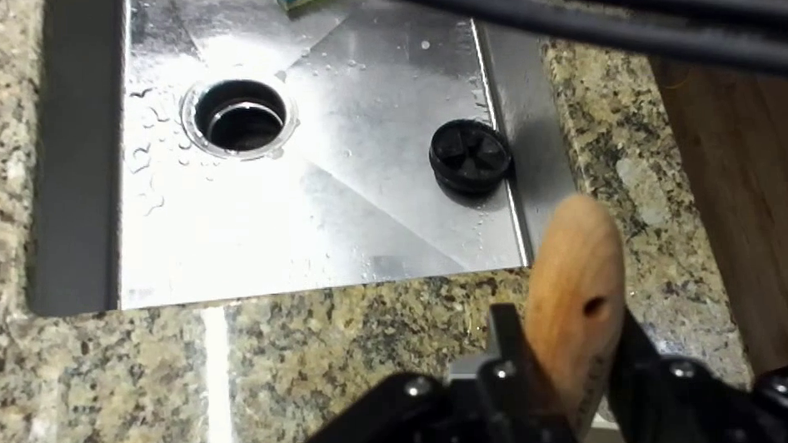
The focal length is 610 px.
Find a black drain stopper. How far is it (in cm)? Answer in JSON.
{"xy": [469, 146], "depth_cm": 63.2}
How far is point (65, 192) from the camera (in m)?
0.489
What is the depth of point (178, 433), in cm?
37.2
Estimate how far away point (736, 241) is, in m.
1.525
